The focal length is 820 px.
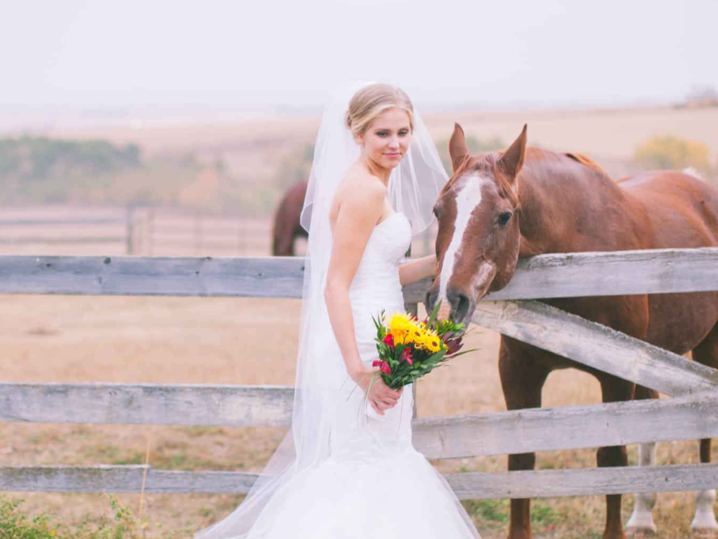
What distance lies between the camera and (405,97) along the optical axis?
370 centimetres

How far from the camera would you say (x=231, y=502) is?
18.7 ft

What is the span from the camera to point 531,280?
3.94m

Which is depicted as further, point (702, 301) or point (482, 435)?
point (702, 301)

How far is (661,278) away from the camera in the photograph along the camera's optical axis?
398 centimetres

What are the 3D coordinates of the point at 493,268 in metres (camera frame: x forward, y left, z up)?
(3.67, -0.59, 0.00)

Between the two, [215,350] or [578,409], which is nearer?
[578,409]

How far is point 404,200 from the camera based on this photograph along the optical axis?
4140 mm

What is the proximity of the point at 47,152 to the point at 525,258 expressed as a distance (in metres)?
71.7

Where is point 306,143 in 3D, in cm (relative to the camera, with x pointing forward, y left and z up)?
(7247, 472, 1109)

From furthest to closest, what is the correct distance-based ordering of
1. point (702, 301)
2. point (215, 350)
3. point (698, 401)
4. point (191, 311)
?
point (191, 311), point (215, 350), point (702, 301), point (698, 401)

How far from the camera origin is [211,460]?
6.60m

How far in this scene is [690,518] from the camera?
5453 millimetres

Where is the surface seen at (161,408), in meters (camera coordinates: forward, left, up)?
(4.17, 1.03, -0.73)

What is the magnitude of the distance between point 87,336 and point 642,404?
10824 mm

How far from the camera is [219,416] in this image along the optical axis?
415 centimetres

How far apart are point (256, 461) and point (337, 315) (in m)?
3.51

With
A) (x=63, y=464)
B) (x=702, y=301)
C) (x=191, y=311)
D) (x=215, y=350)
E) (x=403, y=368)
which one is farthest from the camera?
(x=191, y=311)

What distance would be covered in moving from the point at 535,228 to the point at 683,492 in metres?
2.51

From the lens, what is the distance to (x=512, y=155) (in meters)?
3.84

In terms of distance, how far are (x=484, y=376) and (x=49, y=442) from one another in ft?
17.5

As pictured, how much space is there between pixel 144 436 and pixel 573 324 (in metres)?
4.53

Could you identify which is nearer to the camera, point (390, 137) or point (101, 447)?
point (390, 137)
